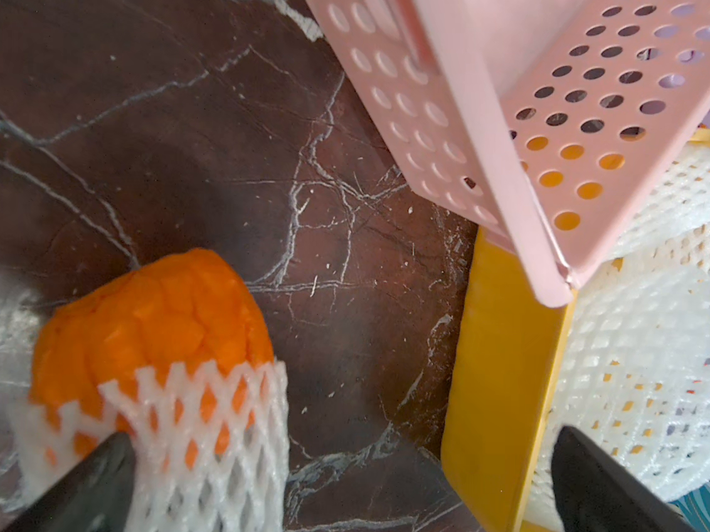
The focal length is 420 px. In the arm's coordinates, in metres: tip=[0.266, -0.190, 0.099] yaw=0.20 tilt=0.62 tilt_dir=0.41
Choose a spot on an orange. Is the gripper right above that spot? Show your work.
Orange: pixel (179, 311)
Where the gripper would land: (289, 378)
Offset right in the image ~ -0.023 m
Offset up in the image ~ 0.021 m
Image right, in the arm's axes = (cos(yaw), sin(yaw)) = (cos(0.20), sin(0.20)) = (0.980, 0.199)
Image up, in the arm's axes = (-sin(yaw), cos(yaw)) = (-0.199, 0.980)
Move = offset right * image right + offset up * image up = -0.023 * (0.980, 0.199) + 0.021 * (-0.199, 0.980) = (-0.027, 0.016) m
Target = tip + move = (0.266, -0.190) + (-0.027, 0.016) = (0.239, -0.174) m
Distance to move = sqrt((-0.027)**2 + 0.016**2) = 0.031 m
Lined up (within 0.02 m)? 0.031 >= 0.02, so no
